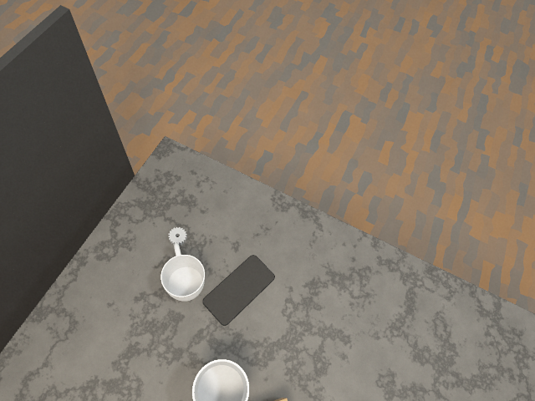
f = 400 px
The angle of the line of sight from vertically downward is 26°.
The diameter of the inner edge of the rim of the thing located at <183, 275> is 8 cm.
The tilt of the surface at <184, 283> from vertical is 90°.
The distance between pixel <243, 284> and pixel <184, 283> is 12 cm.
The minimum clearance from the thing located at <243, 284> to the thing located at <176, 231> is 12 cm.
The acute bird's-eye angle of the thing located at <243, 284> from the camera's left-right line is 45°.
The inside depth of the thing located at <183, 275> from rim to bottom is 6 cm.
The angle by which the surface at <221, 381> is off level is 0°.
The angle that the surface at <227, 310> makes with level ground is 0°.
